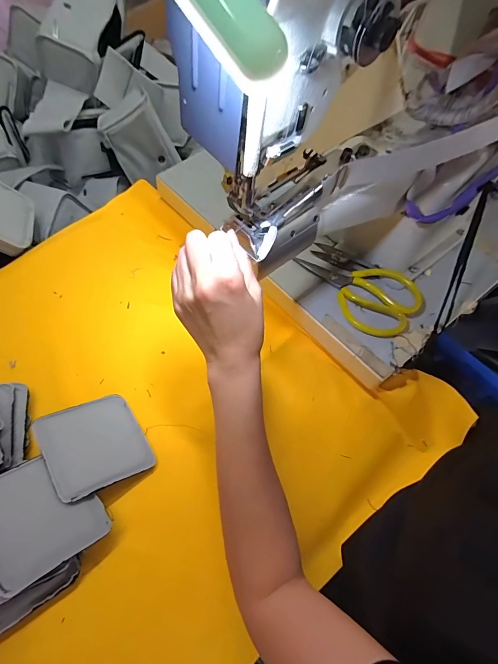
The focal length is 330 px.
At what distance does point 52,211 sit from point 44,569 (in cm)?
68.6

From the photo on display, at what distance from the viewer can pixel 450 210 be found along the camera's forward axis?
443 mm

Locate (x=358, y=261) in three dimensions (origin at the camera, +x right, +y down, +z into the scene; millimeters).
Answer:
(160, -99, 549)

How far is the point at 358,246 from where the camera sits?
0.55 m

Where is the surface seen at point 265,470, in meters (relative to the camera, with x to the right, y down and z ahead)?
(0.014, 0.131, 0.293)

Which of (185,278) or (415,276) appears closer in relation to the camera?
(185,278)

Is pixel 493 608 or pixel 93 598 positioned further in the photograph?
pixel 93 598

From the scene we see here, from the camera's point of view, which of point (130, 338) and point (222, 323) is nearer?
point (222, 323)

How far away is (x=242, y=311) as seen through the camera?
28.8 centimetres

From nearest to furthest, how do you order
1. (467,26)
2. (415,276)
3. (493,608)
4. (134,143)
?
(493,608)
(467,26)
(415,276)
(134,143)

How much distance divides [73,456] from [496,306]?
940mm

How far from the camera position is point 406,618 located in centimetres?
21.1

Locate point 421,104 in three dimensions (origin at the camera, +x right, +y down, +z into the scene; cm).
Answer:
(16.1, -21.3, 38.5)

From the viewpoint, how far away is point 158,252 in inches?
25.01

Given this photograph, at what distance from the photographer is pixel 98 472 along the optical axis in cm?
37.0

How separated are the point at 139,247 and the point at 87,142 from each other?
35.3 cm

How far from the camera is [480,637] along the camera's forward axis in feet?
0.52

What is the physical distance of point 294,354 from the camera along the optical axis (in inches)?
21.28

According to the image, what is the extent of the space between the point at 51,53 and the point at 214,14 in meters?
0.83

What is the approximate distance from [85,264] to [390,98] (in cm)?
49.5

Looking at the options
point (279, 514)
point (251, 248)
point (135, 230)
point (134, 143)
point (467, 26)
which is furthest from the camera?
point (134, 143)

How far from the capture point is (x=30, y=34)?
3.130 ft

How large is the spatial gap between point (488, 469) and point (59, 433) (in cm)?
44.6
